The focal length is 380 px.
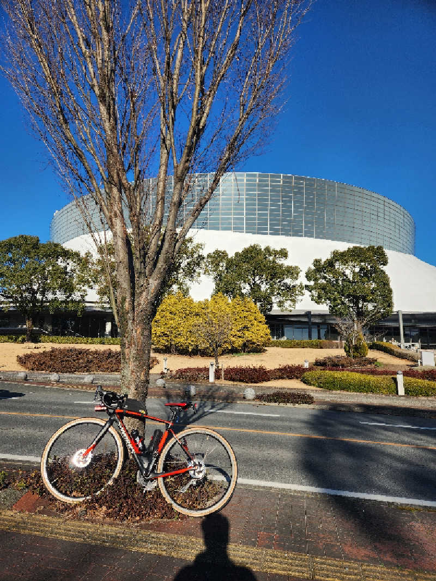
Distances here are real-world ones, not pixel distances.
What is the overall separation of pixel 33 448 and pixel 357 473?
5.41 meters

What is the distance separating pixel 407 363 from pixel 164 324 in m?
17.3

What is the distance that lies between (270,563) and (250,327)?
90.0ft

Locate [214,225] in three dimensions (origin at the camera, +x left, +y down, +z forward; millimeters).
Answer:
(645, -11753, 69875)

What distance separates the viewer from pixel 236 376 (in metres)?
18.6

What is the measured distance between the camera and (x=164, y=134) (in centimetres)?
535

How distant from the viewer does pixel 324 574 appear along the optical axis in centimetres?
312

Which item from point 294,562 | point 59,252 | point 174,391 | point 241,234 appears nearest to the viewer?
point 294,562

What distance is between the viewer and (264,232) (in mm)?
71250

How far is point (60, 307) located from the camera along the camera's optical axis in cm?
3572

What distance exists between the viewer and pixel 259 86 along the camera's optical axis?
212 inches

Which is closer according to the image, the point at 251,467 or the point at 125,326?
the point at 125,326

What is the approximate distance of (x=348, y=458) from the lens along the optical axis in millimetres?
6734

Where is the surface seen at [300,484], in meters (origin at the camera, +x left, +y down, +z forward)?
(-1.14, 2.71, 5.35)

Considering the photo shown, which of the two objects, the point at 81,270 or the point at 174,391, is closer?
the point at 174,391

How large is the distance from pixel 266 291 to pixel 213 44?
3351 cm

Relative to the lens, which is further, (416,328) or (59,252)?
(416,328)

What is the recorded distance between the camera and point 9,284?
31.8m

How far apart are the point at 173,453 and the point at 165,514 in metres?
0.59

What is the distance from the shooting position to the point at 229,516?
4090 mm

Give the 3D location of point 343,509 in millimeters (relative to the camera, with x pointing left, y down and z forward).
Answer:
(-1458, 2546, 4457)

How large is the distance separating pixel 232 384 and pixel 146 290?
1299cm

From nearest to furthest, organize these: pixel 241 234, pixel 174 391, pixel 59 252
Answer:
pixel 174 391 → pixel 59 252 → pixel 241 234
